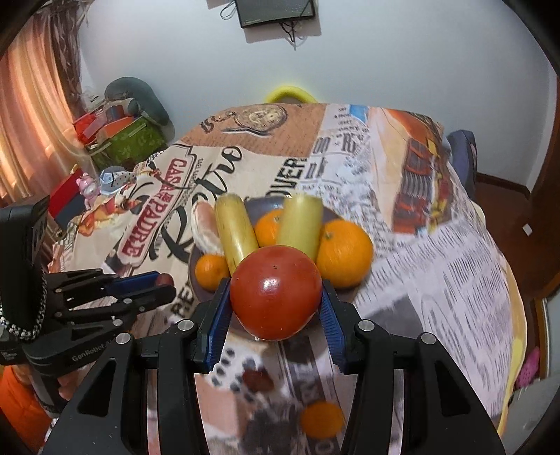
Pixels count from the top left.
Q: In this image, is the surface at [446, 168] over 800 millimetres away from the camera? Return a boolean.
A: False
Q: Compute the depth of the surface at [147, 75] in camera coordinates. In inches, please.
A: Approximately 40.9 inches.
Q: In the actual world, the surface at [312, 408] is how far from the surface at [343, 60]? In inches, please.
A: It's about 51.5 inches.
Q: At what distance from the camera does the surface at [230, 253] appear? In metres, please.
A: Roughly 0.202 metres.
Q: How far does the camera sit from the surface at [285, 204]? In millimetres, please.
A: Looks like 187 millimetres.
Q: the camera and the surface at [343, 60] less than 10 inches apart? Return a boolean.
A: False
